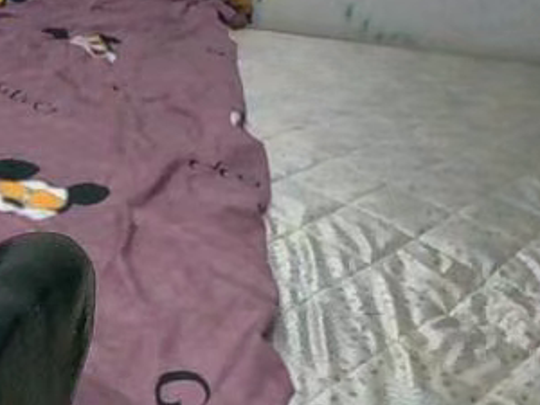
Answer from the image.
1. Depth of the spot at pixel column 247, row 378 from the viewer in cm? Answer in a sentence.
It's 55.5cm away.
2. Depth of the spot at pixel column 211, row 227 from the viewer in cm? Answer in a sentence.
It's 76.7cm away.
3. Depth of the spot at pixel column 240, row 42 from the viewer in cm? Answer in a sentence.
It's 144.0cm away.
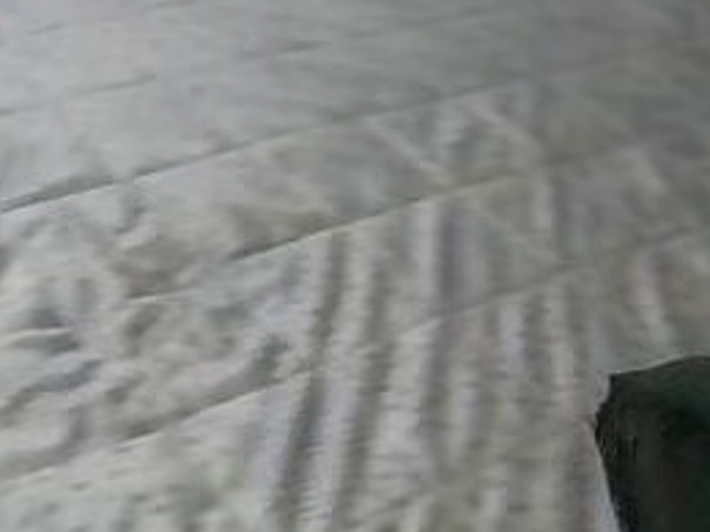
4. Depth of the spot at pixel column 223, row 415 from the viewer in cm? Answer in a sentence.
It's 55.8cm away.
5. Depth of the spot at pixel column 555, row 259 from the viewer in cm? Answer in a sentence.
It's 72.8cm away.
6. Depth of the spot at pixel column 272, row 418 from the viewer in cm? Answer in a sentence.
It's 56.4cm away.
